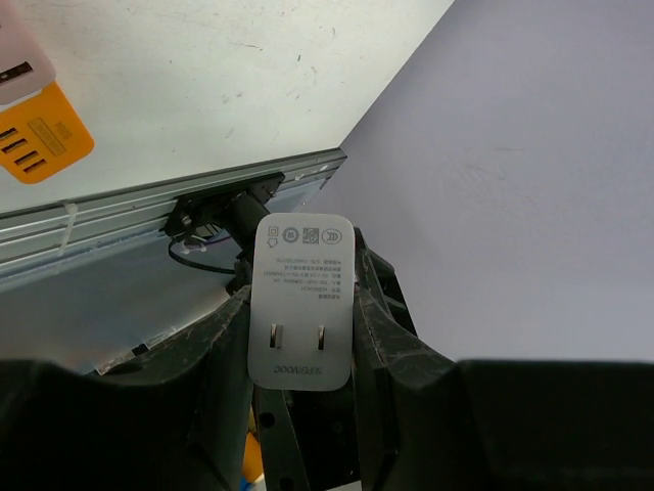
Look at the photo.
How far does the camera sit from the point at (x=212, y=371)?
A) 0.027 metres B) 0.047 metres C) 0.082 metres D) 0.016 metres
C)
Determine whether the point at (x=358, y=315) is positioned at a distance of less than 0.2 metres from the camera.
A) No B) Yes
B)
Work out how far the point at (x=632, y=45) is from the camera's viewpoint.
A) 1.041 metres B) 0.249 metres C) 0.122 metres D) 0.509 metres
D)
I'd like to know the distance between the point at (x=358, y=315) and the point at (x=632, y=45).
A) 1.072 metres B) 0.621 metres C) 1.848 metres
B)
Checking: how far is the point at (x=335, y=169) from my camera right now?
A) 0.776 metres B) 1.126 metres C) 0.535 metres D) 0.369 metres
A)
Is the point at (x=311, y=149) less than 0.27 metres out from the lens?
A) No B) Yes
A)
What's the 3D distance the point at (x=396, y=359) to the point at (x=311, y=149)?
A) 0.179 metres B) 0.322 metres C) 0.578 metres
C)
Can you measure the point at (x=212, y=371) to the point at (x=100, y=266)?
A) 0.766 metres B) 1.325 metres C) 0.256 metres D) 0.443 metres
D)
